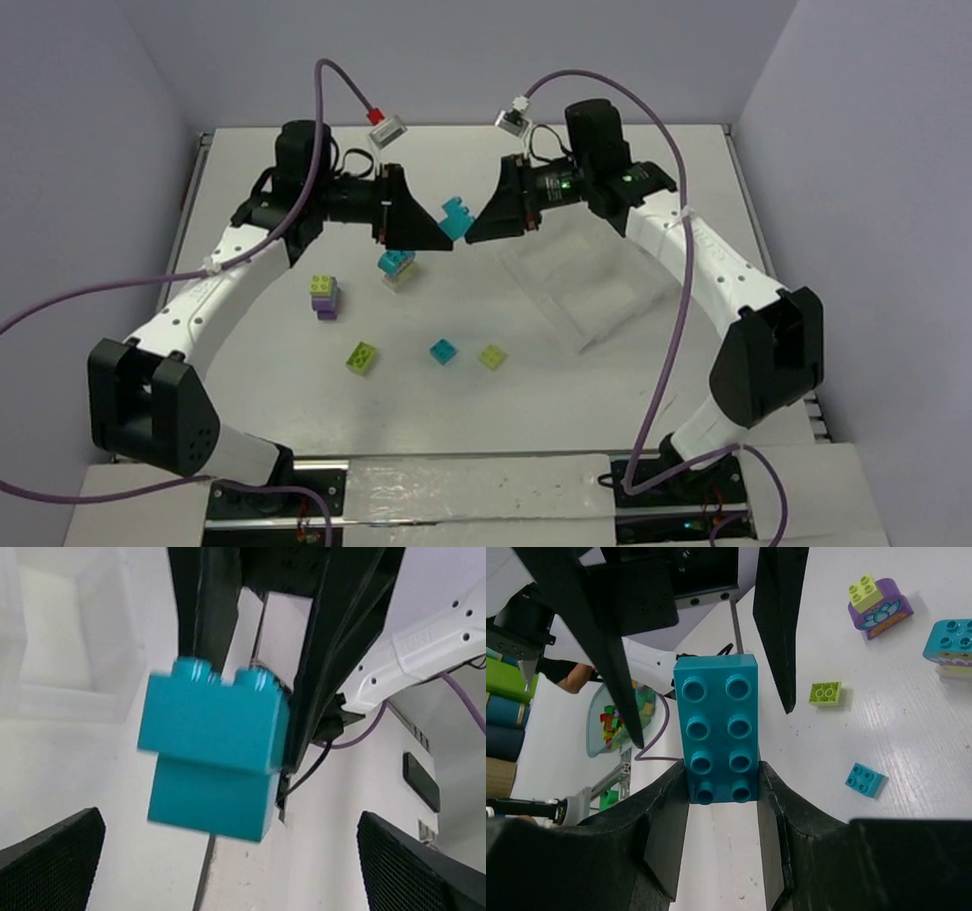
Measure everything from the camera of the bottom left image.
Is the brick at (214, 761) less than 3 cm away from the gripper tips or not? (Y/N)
N
